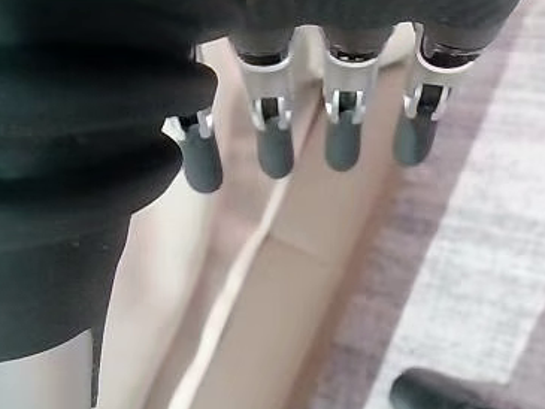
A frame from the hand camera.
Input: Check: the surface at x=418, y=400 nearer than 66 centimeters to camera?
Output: Yep.
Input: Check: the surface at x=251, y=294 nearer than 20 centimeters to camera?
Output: Nope.
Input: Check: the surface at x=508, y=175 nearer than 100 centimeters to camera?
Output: Yep.
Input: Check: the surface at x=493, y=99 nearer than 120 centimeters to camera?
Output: Yep.
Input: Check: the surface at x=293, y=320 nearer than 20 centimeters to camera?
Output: Nope.
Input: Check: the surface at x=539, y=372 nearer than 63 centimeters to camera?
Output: Yep.
